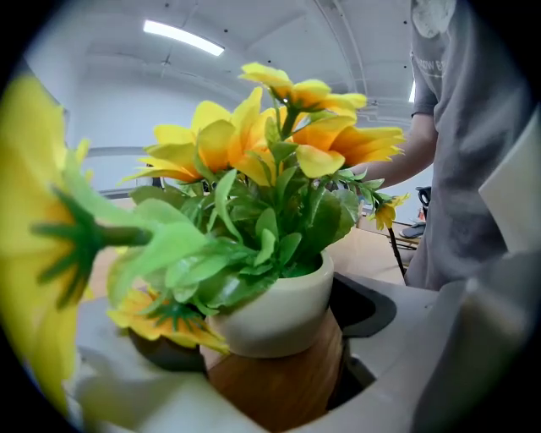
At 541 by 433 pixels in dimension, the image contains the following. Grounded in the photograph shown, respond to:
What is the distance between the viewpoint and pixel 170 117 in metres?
1.846

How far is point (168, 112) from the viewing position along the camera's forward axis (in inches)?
69.52
